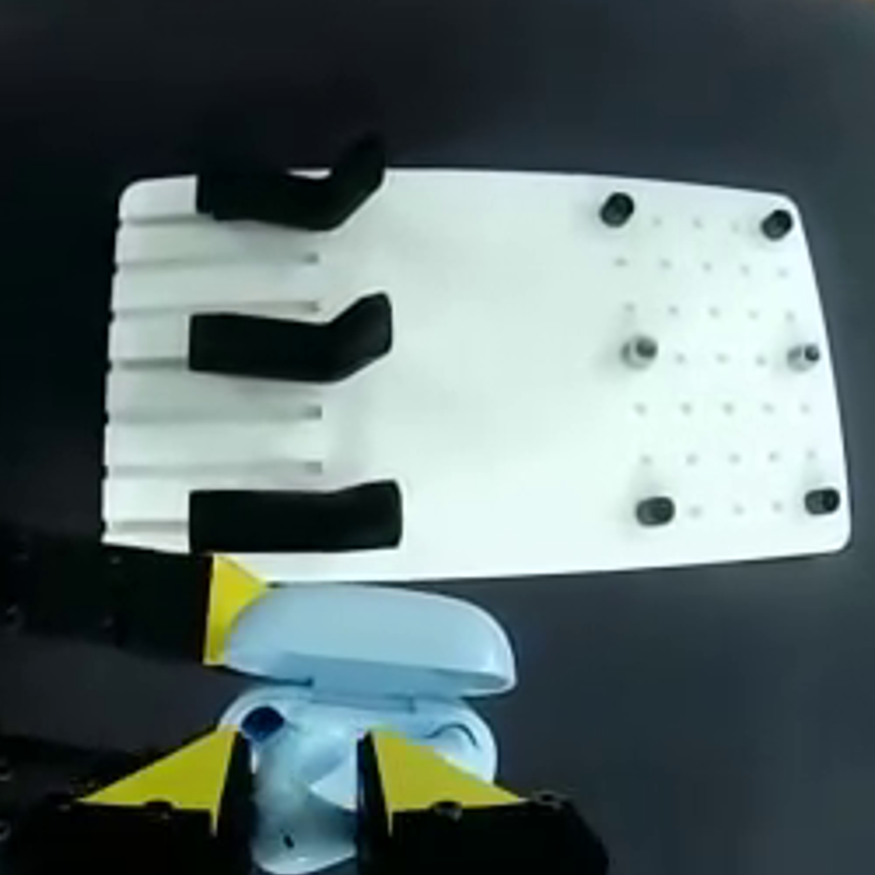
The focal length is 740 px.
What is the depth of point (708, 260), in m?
0.272
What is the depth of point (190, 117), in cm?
28.9
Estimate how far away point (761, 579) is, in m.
0.257
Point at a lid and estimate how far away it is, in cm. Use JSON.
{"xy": [390, 642], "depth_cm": 11.5}
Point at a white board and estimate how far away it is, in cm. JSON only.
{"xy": [512, 421], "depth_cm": 26.3}
